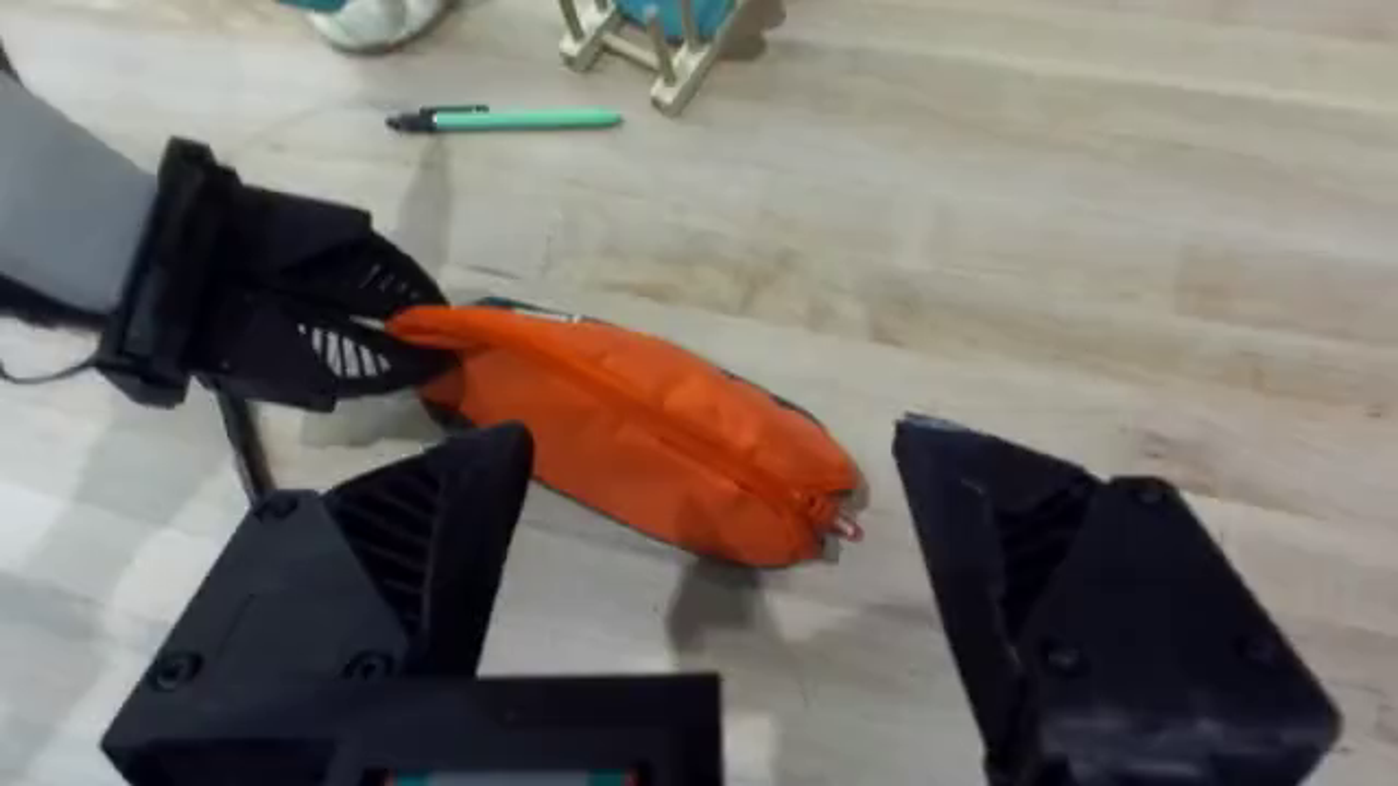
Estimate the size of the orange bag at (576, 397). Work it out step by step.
True size ≈ 21.0 cm
Edge pixels: (402, 313), (838, 525)
Apparent size = √((838 - 402)² + (525 - 313)²) = 485 px
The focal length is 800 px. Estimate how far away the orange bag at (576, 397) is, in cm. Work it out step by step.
Depth = focal length · true size / apparent size = 800 · 21.0 / 485 = 34.6 cm
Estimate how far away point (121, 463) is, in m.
0.450
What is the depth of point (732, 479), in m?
0.329
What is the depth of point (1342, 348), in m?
0.389
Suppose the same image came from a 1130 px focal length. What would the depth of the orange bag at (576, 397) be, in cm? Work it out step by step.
Depth = focal length · true size / apparent size = 1130 · 21.0 / 485 = 48.9 cm
